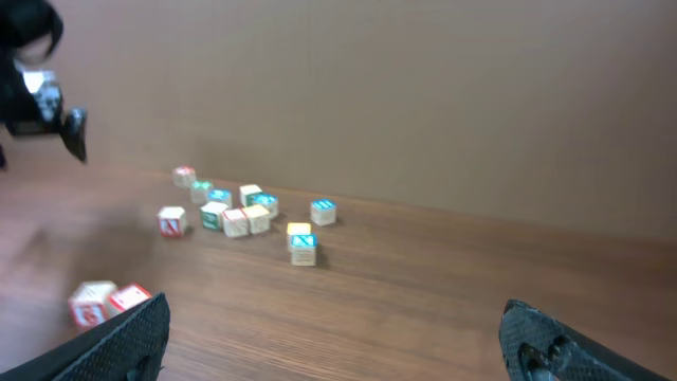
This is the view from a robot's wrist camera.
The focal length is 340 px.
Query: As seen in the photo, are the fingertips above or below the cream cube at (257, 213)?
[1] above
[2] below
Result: 2
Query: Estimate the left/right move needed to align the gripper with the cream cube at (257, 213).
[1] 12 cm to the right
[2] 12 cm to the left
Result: 2
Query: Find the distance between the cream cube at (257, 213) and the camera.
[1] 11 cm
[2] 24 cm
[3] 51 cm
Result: 3
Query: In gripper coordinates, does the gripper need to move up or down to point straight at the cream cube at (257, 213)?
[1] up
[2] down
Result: 2
